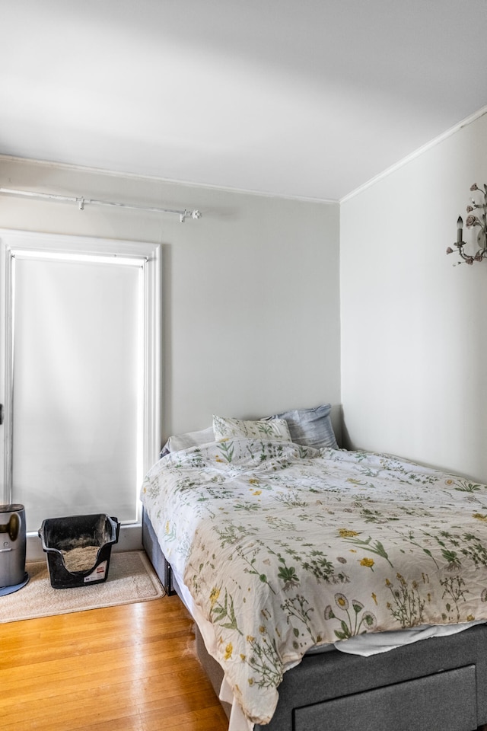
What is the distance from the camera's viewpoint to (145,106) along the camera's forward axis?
2658 mm

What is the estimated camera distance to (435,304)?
120 inches

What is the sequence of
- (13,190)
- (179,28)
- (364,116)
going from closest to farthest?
(179,28) < (364,116) < (13,190)

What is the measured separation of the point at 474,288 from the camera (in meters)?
2.77

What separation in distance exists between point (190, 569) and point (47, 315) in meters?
2.11

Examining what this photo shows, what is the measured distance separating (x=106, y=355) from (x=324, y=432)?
162 cm

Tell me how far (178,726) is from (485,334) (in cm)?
223

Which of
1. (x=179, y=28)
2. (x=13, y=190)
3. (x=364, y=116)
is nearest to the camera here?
(x=179, y=28)

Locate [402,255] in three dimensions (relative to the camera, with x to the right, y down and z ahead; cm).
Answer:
(103, -71, 334)

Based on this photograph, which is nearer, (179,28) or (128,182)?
(179,28)

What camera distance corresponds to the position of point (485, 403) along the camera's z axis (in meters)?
2.68

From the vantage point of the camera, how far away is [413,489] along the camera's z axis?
101 inches

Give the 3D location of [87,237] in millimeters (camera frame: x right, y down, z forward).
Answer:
(-1038, -855, 3451)

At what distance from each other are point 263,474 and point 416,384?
1.11 m

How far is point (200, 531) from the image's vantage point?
6.70ft

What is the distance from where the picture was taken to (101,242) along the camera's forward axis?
346 centimetres

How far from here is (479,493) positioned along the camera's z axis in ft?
8.02

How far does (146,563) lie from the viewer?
10.7ft

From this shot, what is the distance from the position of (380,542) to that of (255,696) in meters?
0.61

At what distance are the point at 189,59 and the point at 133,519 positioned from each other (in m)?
2.78

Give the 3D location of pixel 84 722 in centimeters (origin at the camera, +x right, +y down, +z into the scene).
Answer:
(-55, 123, 178)

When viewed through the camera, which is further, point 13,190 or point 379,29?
point 13,190

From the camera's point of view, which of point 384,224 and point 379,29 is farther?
point 384,224
